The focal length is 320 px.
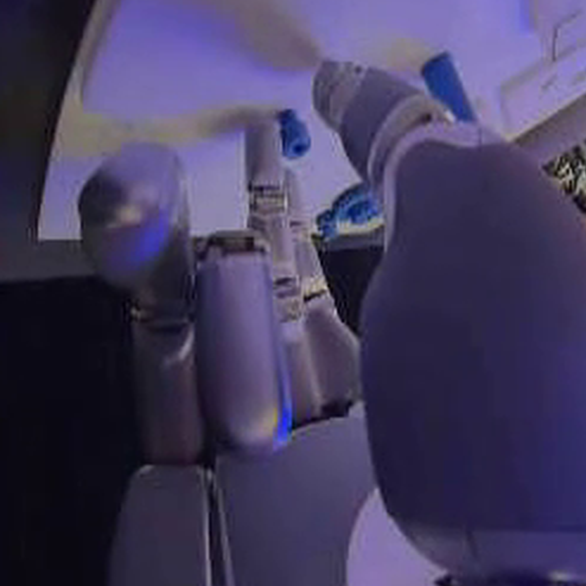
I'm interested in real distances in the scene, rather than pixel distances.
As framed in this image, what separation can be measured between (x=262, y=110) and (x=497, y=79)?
16.2 centimetres

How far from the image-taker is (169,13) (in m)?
0.076

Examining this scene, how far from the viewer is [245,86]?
0.368 feet

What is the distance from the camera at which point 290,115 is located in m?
0.127

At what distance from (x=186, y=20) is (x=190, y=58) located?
0.042ft

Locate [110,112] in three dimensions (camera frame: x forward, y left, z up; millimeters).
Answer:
(98, 67, 46)

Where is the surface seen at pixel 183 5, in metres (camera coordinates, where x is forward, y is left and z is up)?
(0.076, 0.036, 0.063)

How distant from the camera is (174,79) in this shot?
0.320 ft

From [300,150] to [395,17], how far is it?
6.0 cm

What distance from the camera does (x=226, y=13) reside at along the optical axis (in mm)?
82

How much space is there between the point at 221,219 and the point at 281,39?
0.139 metres

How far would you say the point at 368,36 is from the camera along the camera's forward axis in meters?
0.107

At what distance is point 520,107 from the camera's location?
0.668 ft

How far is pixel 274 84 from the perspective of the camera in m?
0.116

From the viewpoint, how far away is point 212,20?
8.3 cm

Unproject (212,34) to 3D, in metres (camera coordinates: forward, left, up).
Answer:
(0.087, 0.029, 0.063)

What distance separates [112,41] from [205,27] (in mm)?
29

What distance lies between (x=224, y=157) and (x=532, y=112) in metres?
0.280
